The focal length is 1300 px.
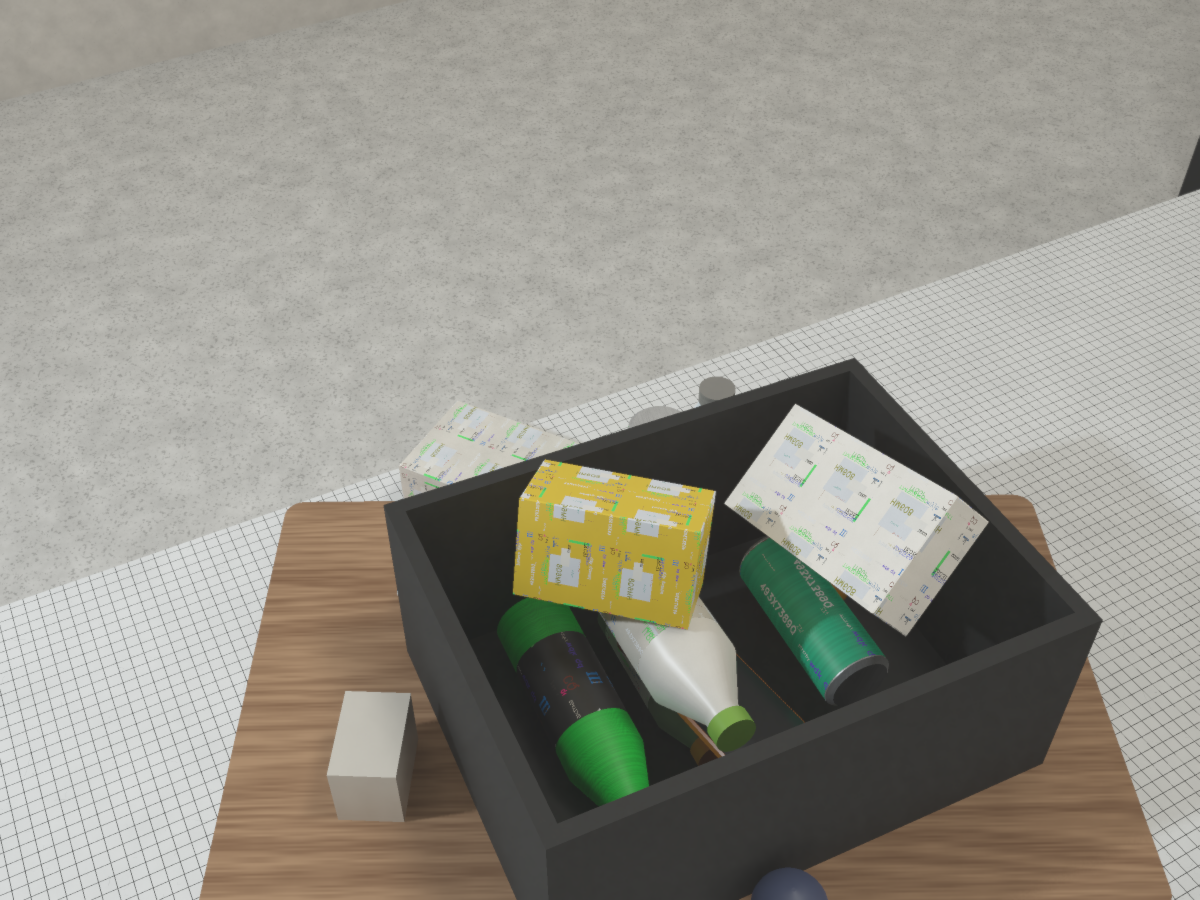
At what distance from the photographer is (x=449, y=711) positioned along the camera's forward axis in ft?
3.051

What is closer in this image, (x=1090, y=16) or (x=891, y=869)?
(x=891, y=869)

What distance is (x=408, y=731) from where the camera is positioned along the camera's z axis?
3.104 ft

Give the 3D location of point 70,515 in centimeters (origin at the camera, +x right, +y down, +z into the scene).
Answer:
(-85.1, 10.5, 208.6)

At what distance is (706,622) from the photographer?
35.74 inches

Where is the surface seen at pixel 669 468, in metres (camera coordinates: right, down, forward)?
(0.055, 0.015, 1.026)

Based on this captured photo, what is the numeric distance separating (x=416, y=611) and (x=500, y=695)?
12.3cm

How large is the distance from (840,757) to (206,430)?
1651 millimetres

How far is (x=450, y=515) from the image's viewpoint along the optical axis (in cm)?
95.3

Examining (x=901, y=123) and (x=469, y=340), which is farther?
(x=901, y=123)

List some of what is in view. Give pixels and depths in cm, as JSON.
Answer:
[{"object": "block", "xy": [373, 756], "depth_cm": 91.2}]

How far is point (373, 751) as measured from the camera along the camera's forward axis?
3.001 ft

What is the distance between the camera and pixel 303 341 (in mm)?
2409

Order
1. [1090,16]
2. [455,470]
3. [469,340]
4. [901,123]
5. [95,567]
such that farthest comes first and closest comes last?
[1090,16] → [901,123] → [469,340] → [95,567] → [455,470]

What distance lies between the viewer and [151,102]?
10.044 ft

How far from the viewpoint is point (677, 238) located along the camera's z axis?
8.707 feet

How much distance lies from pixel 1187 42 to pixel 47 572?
9.633 ft

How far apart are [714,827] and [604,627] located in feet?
0.814
